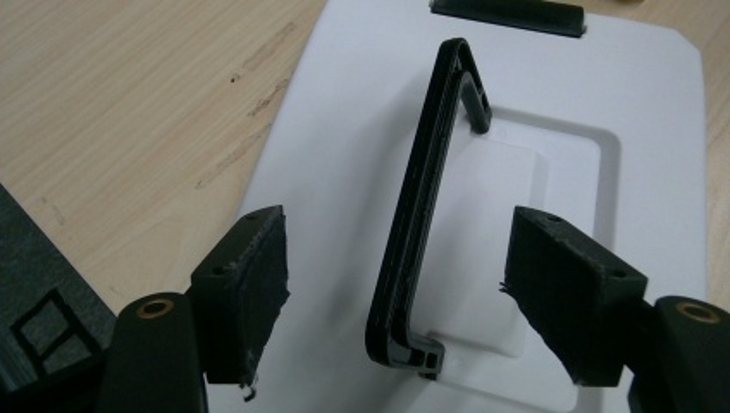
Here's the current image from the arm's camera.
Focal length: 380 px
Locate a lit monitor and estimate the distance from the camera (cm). not found
